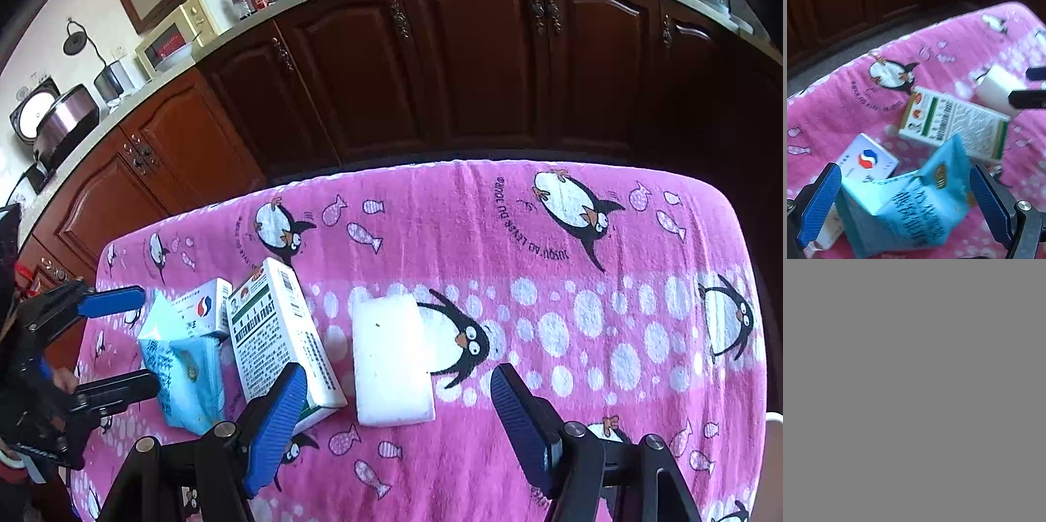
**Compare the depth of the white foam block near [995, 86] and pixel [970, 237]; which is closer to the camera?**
pixel [970, 237]

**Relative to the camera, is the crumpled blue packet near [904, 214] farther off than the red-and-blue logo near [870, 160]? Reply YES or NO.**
NO

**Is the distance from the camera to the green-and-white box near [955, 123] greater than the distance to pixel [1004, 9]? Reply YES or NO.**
NO

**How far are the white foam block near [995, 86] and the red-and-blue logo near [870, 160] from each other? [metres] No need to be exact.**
0.15

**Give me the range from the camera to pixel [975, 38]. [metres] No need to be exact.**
0.23

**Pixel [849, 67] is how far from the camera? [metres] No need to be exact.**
0.18

